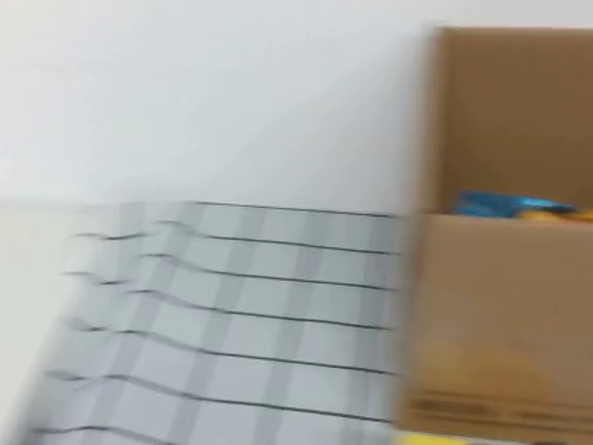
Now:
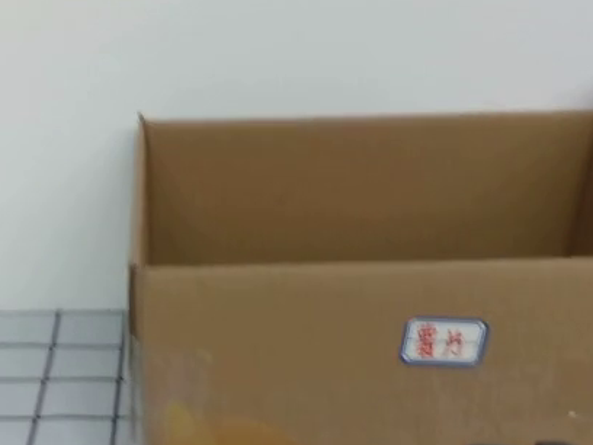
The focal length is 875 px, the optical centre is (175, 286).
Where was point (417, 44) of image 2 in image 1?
out of view
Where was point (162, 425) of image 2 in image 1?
[425, 359]
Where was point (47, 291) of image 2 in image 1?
[317, 193]
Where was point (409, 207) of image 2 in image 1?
out of view
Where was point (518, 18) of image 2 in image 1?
out of view
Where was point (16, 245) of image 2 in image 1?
[291, 148]
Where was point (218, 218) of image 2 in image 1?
[503, 133]
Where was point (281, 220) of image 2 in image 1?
[574, 137]
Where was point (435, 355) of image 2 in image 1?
out of view
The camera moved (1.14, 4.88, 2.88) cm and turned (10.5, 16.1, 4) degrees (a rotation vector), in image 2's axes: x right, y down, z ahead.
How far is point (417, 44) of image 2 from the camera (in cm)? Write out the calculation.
Match in image 1: out of view, so can't triangulate
Estimated depth ~ 56.1 cm
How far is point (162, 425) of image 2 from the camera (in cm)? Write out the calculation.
Match in image 1: (425, 359)
Lens distortion: small
With the camera's turn undone = (425, 359) rotated by (-10.5, -16.1, -4) degrees = (186, 510)
Disparity in y = 510 - 425 = 85 px
Pixels from centre = 510 - 286 = 224 px
Depth = (focal length * move down - pixels from centre * move ahead) / disparity = (875 * 4.88 - 224 * 2.88) / 85 = (4270 - 645.12) / 85 = 3624.88 / 85 = 42.6 cm
